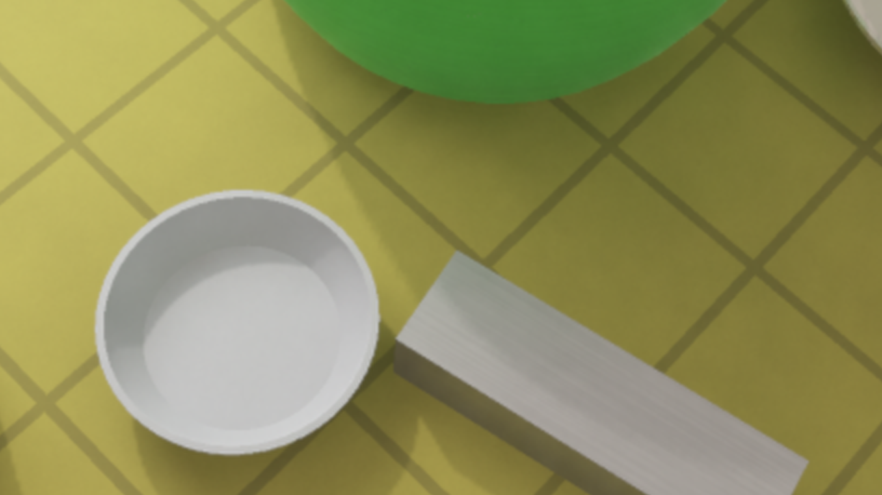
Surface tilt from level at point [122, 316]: 59°
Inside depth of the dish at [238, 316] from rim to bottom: 0.013 m
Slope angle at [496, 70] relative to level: 78°
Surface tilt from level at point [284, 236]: 53°
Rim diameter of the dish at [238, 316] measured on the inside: 0.063 m
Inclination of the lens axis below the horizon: 66°
